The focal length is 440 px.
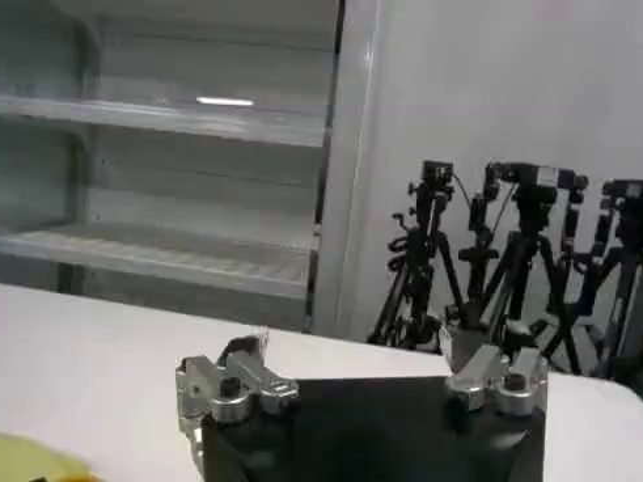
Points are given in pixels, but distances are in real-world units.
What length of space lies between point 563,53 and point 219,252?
1.264 m

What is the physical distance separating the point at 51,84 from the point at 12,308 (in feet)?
3.425

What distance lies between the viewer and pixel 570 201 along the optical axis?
1129mm

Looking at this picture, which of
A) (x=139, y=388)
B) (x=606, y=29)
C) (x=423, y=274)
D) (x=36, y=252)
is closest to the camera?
(x=139, y=388)

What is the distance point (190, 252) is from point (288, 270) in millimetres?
299

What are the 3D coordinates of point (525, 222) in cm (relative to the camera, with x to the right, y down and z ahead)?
(53.2, -4.9, 109.6)

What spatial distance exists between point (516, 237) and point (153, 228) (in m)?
1.125

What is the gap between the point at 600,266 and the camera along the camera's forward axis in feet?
3.725

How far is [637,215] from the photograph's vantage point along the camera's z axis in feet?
3.395

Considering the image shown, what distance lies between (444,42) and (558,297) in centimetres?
89.0

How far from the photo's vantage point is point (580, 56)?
136.0 cm

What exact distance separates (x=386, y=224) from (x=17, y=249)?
3.526 ft

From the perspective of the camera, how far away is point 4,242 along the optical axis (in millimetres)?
1188

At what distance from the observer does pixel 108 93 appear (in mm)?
1488

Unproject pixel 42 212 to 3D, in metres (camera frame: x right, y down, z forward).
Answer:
(-0.861, -0.086, 1.390)

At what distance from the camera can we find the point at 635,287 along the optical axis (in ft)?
3.613

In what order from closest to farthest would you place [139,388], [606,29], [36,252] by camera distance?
[139,388]
[36,252]
[606,29]

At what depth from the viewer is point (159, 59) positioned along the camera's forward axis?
4.714 ft

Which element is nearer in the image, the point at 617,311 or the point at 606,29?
the point at 617,311

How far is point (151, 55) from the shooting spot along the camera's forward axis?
144.0 centimetres

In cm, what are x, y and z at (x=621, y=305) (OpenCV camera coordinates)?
(72.8, 15.7, 99.8)

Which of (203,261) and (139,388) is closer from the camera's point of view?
(139,388)
